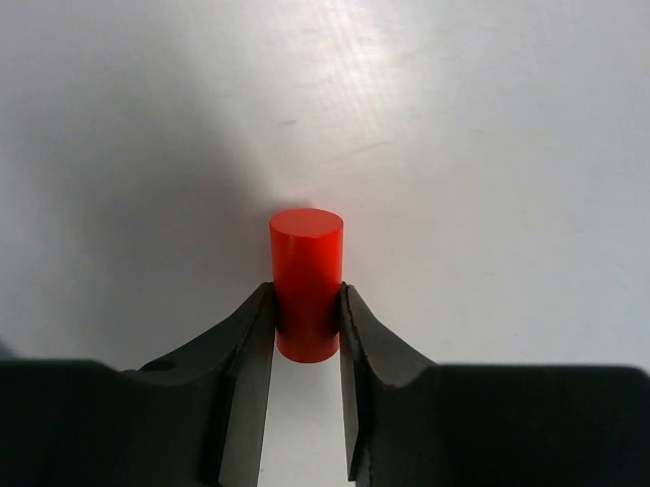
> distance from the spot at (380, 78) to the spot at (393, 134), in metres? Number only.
0.020
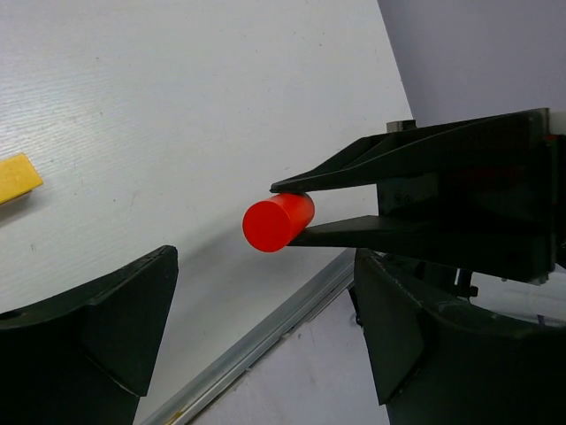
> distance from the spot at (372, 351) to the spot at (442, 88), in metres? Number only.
0.693
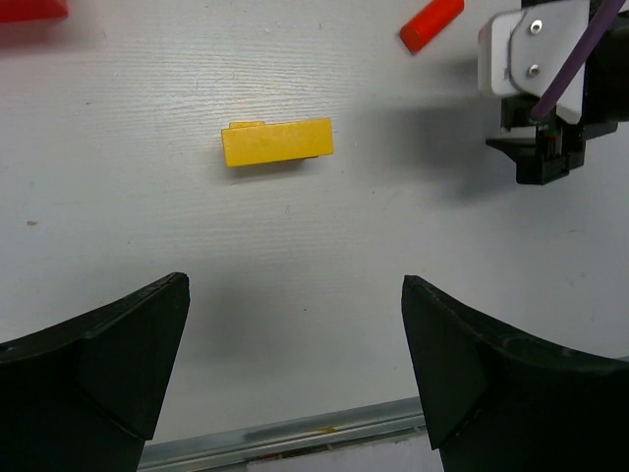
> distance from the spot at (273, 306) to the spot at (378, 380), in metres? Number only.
0.133
